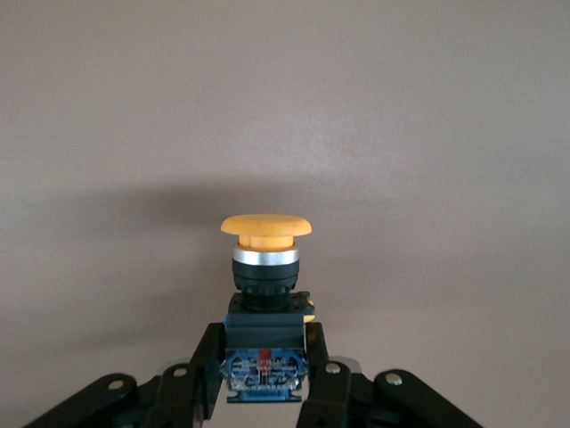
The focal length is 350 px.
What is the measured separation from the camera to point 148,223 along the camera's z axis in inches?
9.11

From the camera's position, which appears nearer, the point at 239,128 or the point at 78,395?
the point at 78,395

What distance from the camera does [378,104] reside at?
0.24m

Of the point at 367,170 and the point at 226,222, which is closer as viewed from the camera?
the point at 226,222

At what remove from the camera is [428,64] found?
23.6 cm

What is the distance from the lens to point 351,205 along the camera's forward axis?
24.2 centimetres

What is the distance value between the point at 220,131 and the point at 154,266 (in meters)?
0.10

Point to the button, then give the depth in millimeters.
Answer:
[266, 227], 149 millimeters

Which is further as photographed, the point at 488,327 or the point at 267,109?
the point at 488,327

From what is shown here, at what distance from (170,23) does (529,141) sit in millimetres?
262

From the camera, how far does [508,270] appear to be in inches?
10.14

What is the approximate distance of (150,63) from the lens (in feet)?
0.72

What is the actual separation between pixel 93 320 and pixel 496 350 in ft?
0.98

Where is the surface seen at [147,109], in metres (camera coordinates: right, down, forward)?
(-0.091, -0.069, 0.224)

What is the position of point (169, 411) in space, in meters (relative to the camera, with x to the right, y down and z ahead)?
(-0.031, 0.051, 0.089)

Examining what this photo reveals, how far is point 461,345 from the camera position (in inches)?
10.26

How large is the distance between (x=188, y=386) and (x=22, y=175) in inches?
7.76

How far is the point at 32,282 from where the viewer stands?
9.01 inches
